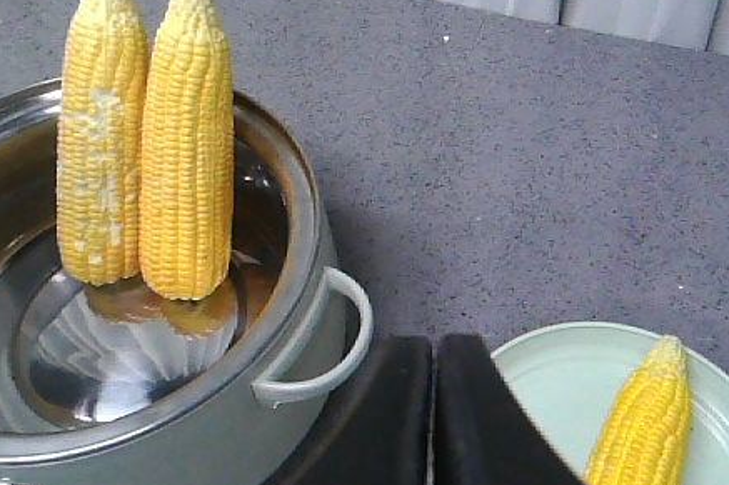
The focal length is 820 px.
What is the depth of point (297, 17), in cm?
72.6
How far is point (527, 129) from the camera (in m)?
0.64
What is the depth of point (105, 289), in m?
0.49
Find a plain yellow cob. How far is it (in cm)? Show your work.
Pixel: (639, 454)
Edges: (602, 432), (686, 445)
Size in the image = sqrt((686 - 602)^2 + (445 - 432)^2) = 85 px
True size ≈ 4.3 cm
Distance = focal length * true size / size in the image = 820 * 4.3 / 85 = 41.5 cm
